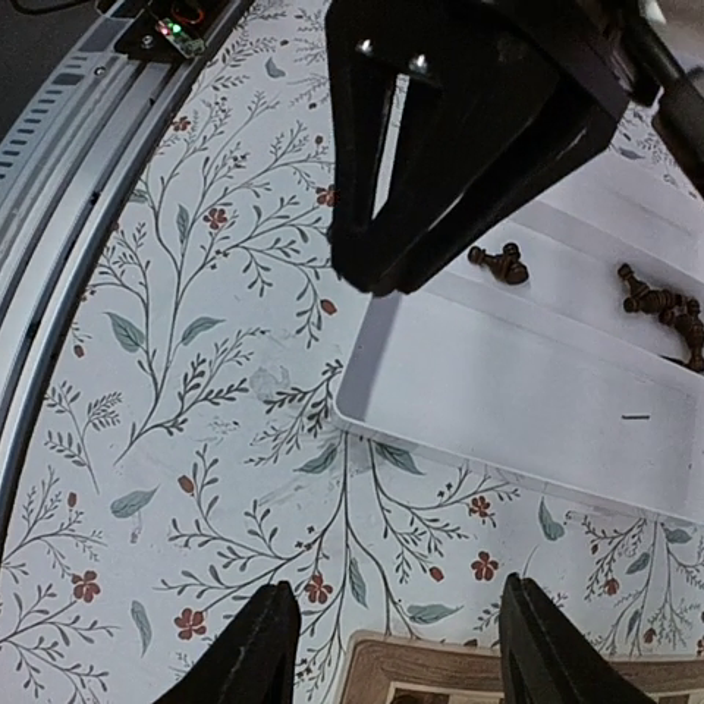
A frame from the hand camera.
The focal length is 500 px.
With the gripper as reference, the board near 471,671 sits to the right.
Looking down the gripper's axis, the fingertips are behind the board near 471,671 by 68 millimeters.
